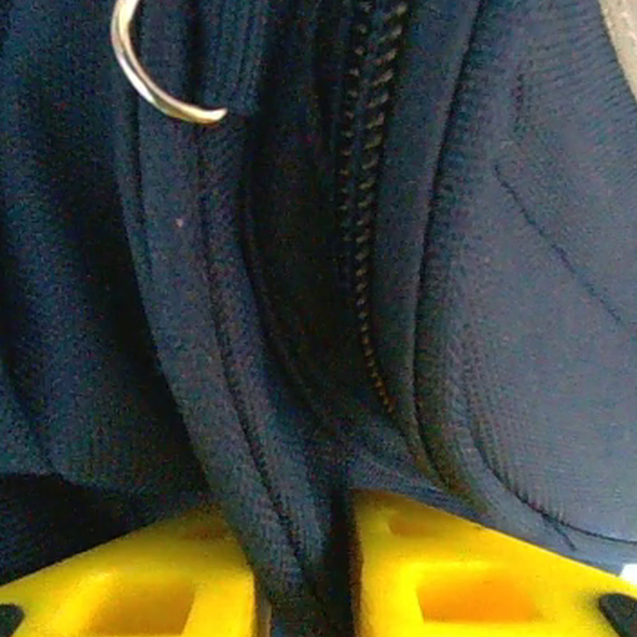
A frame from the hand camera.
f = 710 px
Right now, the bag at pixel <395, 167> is 5.1 centimeters from the gripper tips.
